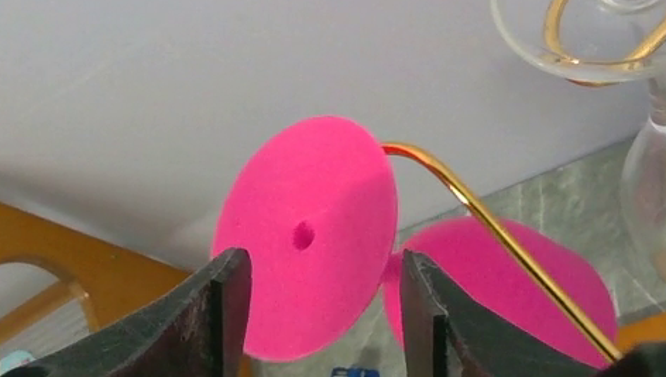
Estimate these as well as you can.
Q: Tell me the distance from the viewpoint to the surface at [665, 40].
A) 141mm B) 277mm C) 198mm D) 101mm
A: A
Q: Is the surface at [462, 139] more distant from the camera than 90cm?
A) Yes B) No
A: B
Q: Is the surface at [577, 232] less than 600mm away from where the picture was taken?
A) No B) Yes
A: B
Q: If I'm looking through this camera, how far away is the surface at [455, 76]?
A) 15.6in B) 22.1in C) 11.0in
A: A
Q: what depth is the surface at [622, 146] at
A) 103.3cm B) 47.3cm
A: B
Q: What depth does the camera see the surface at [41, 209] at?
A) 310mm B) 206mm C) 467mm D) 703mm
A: C
